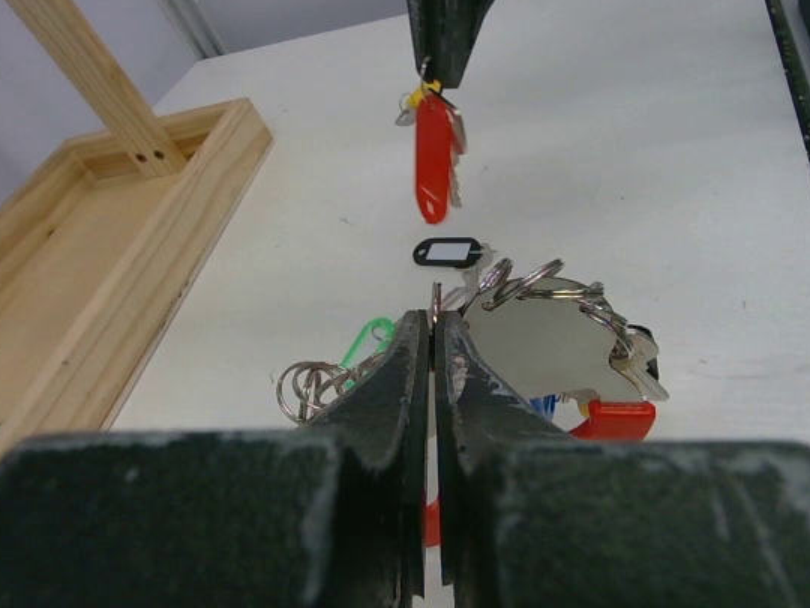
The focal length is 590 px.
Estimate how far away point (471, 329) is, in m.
0.14
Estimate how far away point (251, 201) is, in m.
0.51
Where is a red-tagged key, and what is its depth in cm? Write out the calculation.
Position in the image: (435, 126)
Endpoints: (435, 93), (435, 222)
Apparent size = 222 - 93 = 129 px
Actual size ≈ 4.6 cm
Distance = focal length × actual size / apparent size = 590 × 4.6 / 129 = 21.0 cm
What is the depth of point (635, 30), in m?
0.51
